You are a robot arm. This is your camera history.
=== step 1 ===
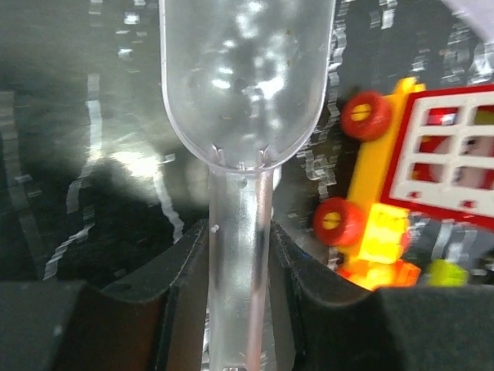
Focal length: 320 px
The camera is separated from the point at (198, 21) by 12 cm.
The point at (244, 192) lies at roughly 12 cm from the camera.
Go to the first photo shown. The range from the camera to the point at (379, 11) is 19 cm.
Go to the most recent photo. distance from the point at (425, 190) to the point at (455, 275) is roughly 13 cm
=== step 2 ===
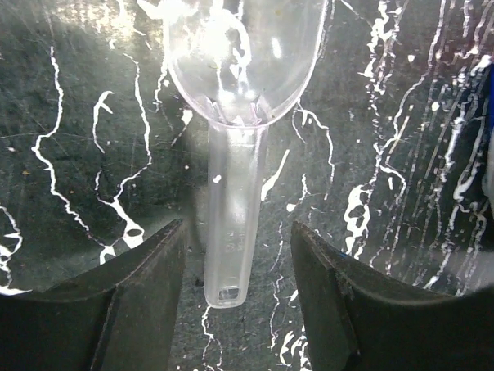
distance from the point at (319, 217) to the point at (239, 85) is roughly 11 cm
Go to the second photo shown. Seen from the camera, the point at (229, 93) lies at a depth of 16 cm.
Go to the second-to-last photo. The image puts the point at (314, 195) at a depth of 19 cm.
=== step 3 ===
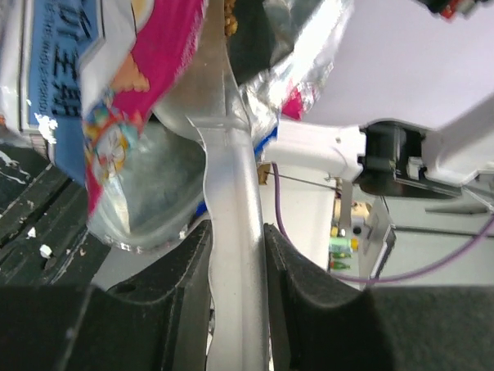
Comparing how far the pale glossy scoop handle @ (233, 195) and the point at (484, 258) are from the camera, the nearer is the pale glossy scoop handle @ (233, 195).
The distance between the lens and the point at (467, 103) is 67 cm.
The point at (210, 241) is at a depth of 12 cm.
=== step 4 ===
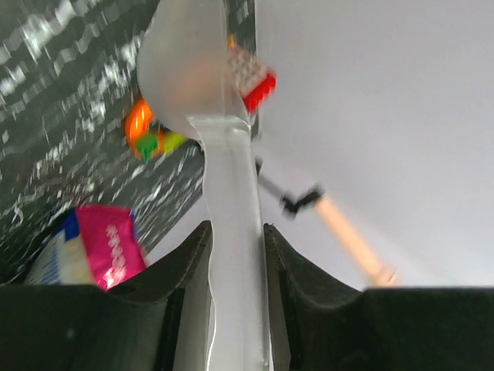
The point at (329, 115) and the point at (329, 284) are 64 cm apart.
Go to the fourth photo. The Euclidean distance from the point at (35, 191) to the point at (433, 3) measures 54 cm.
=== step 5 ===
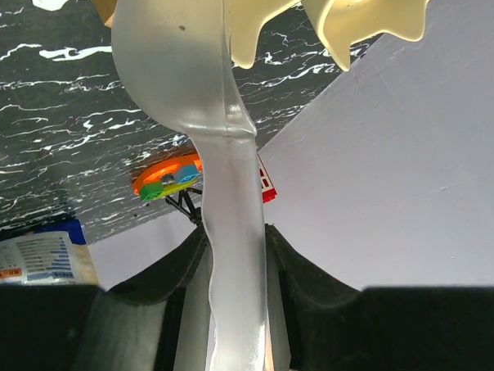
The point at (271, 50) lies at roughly 35 cm from the camera.
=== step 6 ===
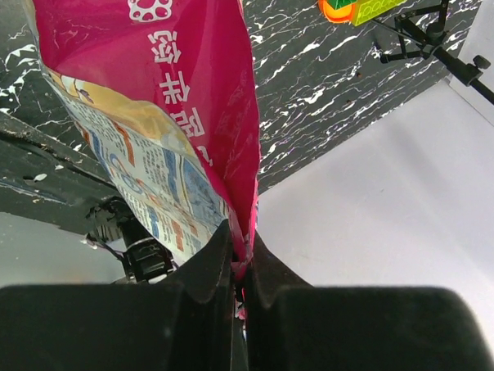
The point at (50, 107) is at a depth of 36 cm.
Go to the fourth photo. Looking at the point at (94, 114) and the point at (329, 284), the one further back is the point at (94, 114).
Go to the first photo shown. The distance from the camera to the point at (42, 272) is 12 cm.
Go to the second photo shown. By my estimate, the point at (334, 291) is 8 cm from the camera.
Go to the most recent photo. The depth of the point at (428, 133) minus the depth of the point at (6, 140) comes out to 43 cm.
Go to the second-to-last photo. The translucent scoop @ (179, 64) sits 12 cm from the camera.
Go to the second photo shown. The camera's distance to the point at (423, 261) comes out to 31 cm.
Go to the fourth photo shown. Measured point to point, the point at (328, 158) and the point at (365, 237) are 30 cm apart.
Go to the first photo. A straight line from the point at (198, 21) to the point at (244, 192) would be 7 cm long.
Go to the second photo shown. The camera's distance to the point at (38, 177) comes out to 14 cm.
